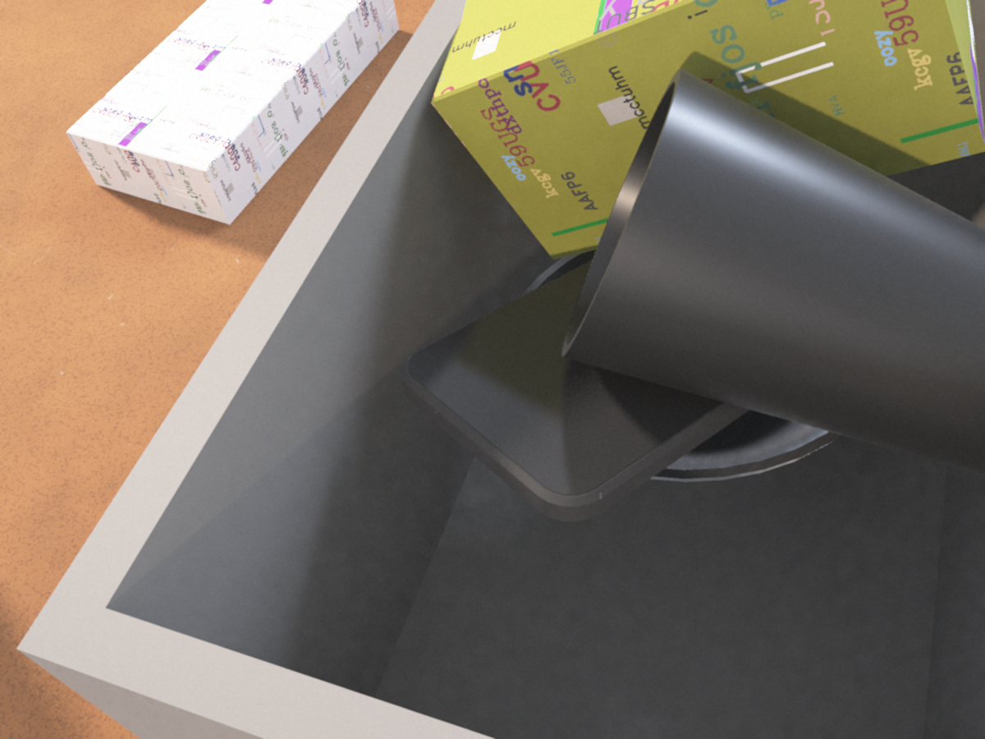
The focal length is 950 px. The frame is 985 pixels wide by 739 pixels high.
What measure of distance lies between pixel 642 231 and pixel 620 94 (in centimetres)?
7.2

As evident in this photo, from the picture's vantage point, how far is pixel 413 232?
0.279 m

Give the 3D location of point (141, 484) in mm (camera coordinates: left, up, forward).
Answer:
(71, -23, 193)

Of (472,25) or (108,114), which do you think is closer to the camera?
(472,25)

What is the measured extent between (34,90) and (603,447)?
0.513m

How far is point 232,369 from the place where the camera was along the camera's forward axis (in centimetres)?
20.9

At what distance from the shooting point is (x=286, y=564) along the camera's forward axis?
24.5cm

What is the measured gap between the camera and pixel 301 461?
9.49 inches

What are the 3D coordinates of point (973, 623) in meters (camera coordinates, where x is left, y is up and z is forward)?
(-0.138, -0.073, 0.273)

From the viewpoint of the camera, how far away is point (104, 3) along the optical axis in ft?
2.090

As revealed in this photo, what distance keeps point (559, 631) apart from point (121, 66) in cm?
45.5

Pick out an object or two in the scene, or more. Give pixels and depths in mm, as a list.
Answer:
- box (228,99): 493 mm

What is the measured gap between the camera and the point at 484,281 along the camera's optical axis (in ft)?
1.153

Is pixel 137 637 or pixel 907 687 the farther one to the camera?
pixel 907 687

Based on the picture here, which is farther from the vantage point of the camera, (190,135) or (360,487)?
(190,135)

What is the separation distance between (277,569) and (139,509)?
2.28 inches

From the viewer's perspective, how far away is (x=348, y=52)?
539 millimetres

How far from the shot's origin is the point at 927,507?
351 millimetres
